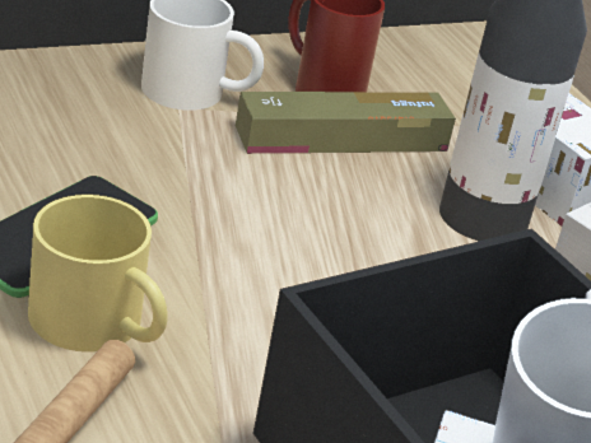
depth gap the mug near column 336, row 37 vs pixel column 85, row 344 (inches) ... 11.3
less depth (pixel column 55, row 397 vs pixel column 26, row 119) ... pixel column 55, row 397
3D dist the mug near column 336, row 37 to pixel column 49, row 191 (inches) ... 11.9
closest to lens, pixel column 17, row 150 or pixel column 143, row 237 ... pixel column 143, row 237
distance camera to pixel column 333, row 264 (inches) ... 42.8
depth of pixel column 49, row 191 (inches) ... 43.6
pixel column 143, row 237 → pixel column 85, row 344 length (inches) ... 3.3
